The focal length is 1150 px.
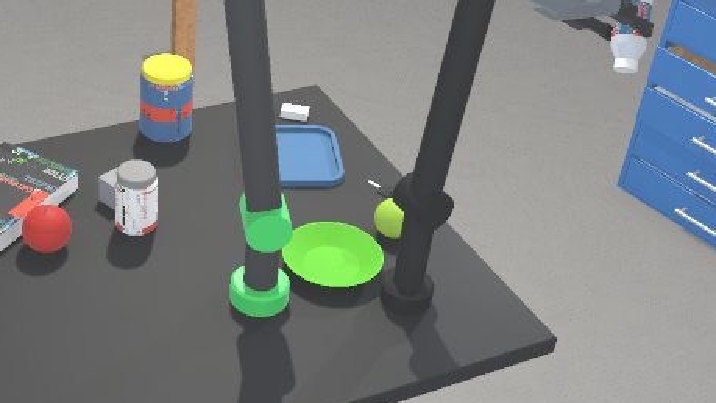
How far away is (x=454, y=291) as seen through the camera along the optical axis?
165.4 cm

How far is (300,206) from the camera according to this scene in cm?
177.1

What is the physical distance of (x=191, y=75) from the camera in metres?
1.839

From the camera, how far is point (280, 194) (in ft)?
4.838

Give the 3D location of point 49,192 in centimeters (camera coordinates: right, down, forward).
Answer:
(-45.7, -1.2, 167.3)

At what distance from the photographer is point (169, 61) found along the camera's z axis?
183.5 cm

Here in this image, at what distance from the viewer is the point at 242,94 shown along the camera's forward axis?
1.363 m

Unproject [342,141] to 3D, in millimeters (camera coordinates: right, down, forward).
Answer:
(-26, -101, 1930)

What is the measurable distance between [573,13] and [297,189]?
1.734 feet

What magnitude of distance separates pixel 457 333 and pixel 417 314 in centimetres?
6.0

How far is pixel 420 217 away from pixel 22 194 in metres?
0.600

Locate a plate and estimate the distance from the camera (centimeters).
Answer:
[333, 253], 168.3 centimeters

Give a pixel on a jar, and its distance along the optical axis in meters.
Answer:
(136, 197), 1.620 meters

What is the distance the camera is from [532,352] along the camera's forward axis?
1.594 meters

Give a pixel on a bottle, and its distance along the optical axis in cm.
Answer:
(629, 36), 156.6 cm

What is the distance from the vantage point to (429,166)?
1472mm
